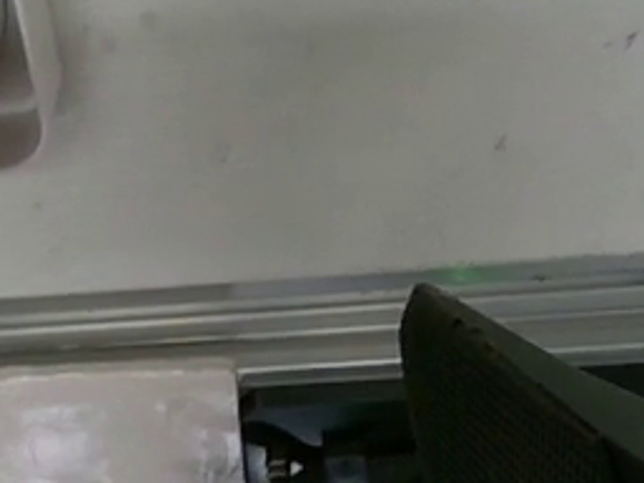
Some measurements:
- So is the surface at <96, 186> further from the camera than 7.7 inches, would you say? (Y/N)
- Y.
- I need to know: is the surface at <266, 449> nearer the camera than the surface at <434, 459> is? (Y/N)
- N.
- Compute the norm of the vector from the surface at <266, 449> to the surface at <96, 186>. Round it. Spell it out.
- Six inches.
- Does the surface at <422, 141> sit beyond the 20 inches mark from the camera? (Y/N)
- N.
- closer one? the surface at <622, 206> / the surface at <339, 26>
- The surface at <339, 26>.
